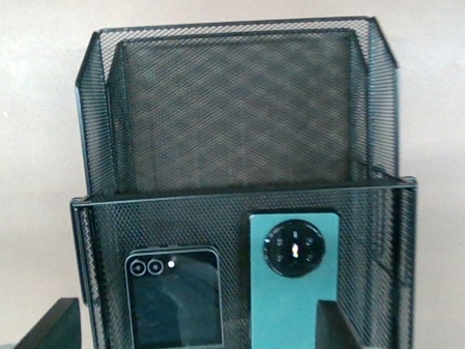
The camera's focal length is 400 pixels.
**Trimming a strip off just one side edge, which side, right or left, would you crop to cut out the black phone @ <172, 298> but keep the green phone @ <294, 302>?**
left

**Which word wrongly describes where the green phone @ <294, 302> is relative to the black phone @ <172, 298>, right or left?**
left

